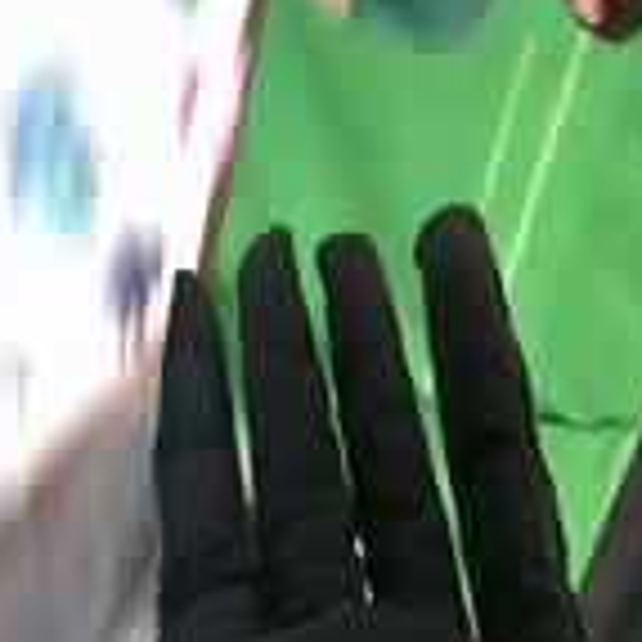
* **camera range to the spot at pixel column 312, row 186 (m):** 1.45
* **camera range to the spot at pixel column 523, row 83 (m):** 1.28
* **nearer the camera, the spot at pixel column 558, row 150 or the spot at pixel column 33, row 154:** spot at pixel column 33, row 154
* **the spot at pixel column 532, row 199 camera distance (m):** 1.32
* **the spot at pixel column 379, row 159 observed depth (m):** 1.40
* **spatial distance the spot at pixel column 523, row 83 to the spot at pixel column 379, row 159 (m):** 0.39
